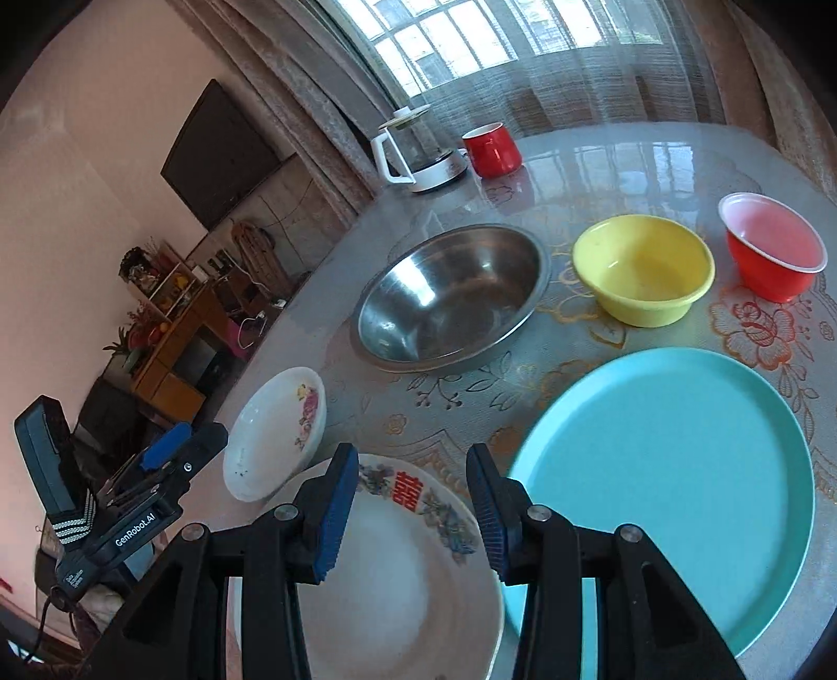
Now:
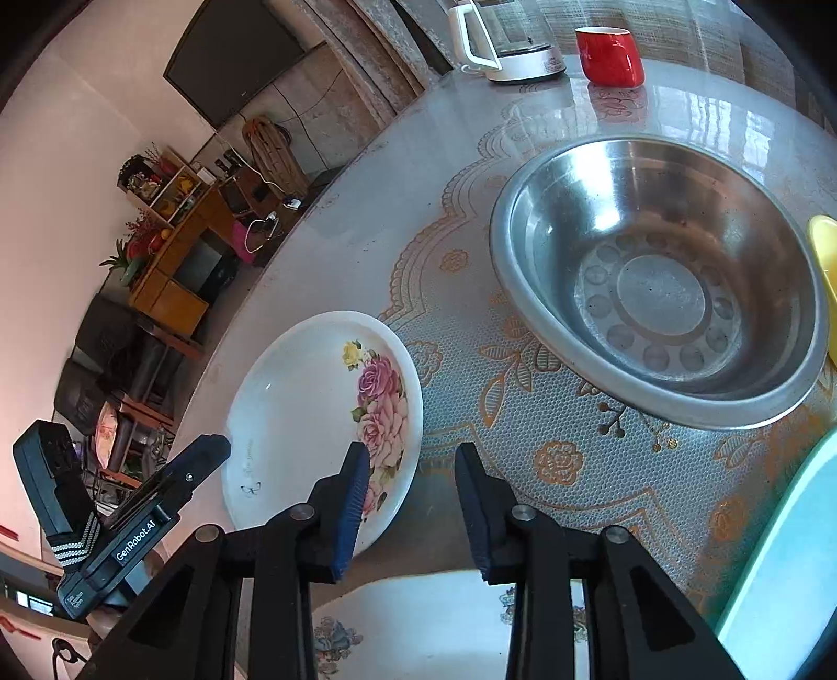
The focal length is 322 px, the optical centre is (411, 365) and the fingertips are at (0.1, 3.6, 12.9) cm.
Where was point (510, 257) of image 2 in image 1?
[362, 342]
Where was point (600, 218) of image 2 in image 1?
[423, 299]
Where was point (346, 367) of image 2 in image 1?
[298, 399]
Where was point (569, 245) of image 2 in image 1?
[408, 320]
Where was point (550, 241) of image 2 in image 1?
[391, 325]
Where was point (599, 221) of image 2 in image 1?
[423, 300]
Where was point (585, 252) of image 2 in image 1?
[420, 321]
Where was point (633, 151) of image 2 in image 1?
[438, 248]
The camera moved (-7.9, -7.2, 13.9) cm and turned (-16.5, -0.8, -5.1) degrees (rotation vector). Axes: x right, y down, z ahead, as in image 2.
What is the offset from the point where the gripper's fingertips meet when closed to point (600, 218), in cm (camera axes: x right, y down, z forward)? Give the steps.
Same point in image 1: (423, 299)
Lens distortion: too large to triangulate
Estimated depth ≈ 15.2 cm
Right of the camera ≈ 11.1 cm
Down from the camera ≈ -8.7 cm
From the fingertips = (right, down, depth) - fingertips = (11.1, -8.7, 15.2) - (0.1, 3.6, 12.9) = (11.0, -12.3, 2.3) cm
Between the fingers? no
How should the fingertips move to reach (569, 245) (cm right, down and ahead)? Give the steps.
Same point in image 1: (408, 320)
Lens distortion: too large to triangulate
Estimated depth ≈ 15.5 cm
Right of the camera ≈ 8.8 cm
Down from the camera ≈ -6.7 cm
From the fingertips = (right, down, depth) - fingertips = (8.8, -6.7, 15.5) - (0.1, 3.6, 12.9) = (8.7, -10.3, 2.6) cm
Between the fingers? no
